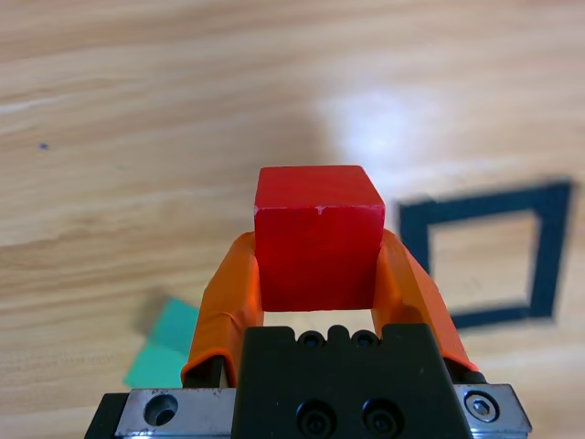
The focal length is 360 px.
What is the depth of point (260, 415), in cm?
6.2
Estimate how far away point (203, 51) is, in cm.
17.8
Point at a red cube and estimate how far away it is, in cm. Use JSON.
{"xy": [317, 214], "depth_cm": 10.6}
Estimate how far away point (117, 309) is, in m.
0.240
